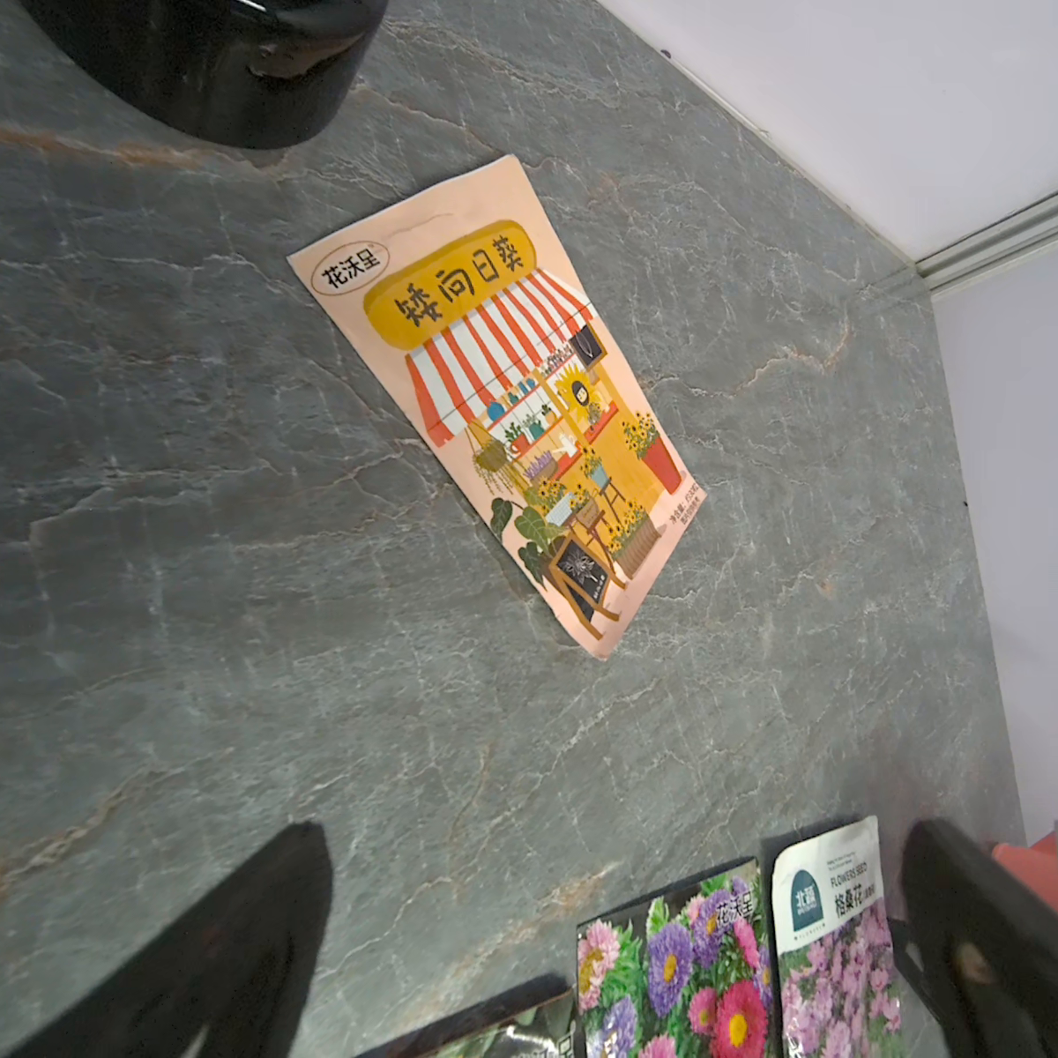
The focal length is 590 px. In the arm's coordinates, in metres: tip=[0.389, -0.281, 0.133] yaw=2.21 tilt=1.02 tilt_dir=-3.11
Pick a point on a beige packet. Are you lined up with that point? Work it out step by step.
Beige packet: pixel (501, 404)
Going straight down, the gripper lands at: (347, 796)
Gap right in the image ~ 0.041 m
Gap up in the image ~ 0.130 m
Image right, in the arm's axes = (cos(yaw), sin(yaw)) = (cos(2.21), sin(2.21)) = (-0.597, 0.803)
Image up, in the arm's axes = (-sin(yaw), cos(yaw)) = (-0.803, -0.597)
Move = gap right * image right + gap up * image up = 0.041 * (-0.597, 0.803) + 0.130 * (-0.803, -0.597) = (-0.129, -0.045) m
New position = tip + move = (0.389, -0.281) + (-0.129, -0.045) = (0.260, -0.326) m
Distance to move = sqrt((-0.129)**2 + (-0.045)**2) = 0.137 m
Lined up (within 0.02 m)? 0.137 >= 0.02, so no
